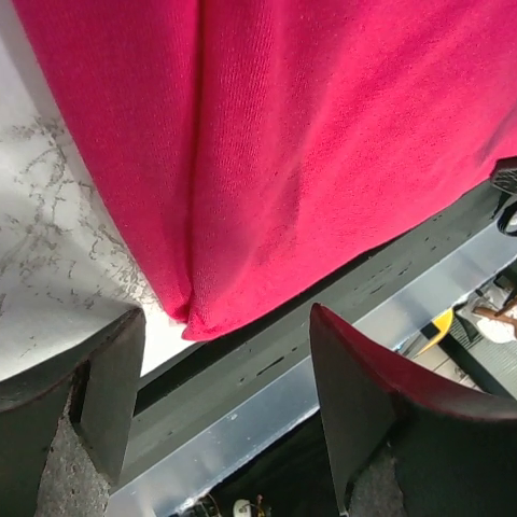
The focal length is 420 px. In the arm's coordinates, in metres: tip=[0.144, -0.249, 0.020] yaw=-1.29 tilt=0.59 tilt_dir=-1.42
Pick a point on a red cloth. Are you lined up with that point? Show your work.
Red cloth: at (262, 139)
Where the gripper would land: (220, 308)
Error right in the image ≈ 0.012 m
Error up in the image ≈ 0.070 m
Image right, in the arm's axes = (cos(yaw), sin(yaw)) = (cos(-1.29), sin(-1.29)) = (0.277, -0.961)
Image up, in the arm's axes = (-sin(yaw), cos(yaw)) = (0.961, 0.277)
Move = error right × image right + error up × image up = 0.012 × (0.277, -0.961) + 0.070 × (0.961, 0.277) = (0.071, 0.008) m
New position = tip + move = (0.144, -0.249) + (0.071, 0.008) = (0.215, -0.241) m
Length of the move = √(0.071² + 0.008²) = 0.071 m
Lined up (within 0.02 m)? 0.071 ≥ 0.02, so no
